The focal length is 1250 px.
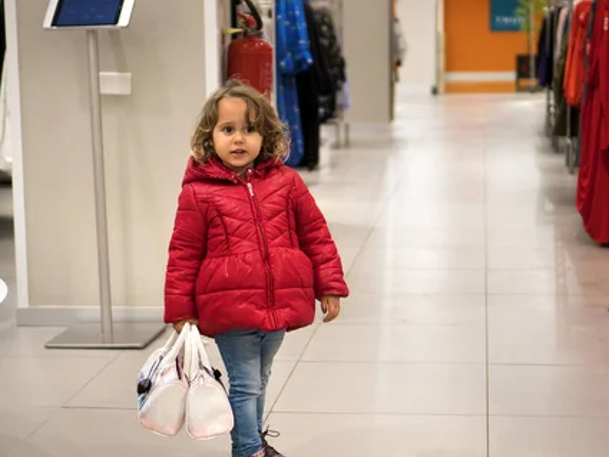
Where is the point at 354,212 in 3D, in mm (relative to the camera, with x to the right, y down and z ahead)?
(334, -105, 8301)

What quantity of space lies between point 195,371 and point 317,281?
0.40 meters

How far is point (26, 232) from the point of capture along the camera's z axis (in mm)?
5217

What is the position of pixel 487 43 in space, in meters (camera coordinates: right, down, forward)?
(3.70, -3.72, 25.07)

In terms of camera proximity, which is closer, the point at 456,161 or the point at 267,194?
the point at 267,194

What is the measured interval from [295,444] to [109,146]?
1.91m

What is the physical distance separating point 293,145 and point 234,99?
6.61 metres

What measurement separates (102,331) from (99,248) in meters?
0.33

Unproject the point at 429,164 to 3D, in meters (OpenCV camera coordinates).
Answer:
(1.10, -0.57, 11.03)

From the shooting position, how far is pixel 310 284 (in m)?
3.20

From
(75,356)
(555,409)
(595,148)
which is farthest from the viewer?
(595,148)

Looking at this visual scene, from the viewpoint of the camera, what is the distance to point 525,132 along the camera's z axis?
13971 millimetres

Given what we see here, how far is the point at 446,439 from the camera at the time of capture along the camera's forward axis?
365 cm

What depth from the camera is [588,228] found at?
6.83 m

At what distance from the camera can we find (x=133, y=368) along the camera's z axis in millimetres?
4531

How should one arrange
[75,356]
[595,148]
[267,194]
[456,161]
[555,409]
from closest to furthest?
1. [267,194]
2. [555,409]
3. [75,356]
4. [595,148]
5. [456,161]

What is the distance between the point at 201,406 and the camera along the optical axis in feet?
10.1

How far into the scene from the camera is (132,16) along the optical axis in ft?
16.5

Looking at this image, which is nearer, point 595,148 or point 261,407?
point 261,407

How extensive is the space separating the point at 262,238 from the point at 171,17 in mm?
2074

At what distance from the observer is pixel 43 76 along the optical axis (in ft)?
16.7

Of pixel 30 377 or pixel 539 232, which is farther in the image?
pixel 539 232

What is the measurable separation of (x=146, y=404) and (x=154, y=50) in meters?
2.25
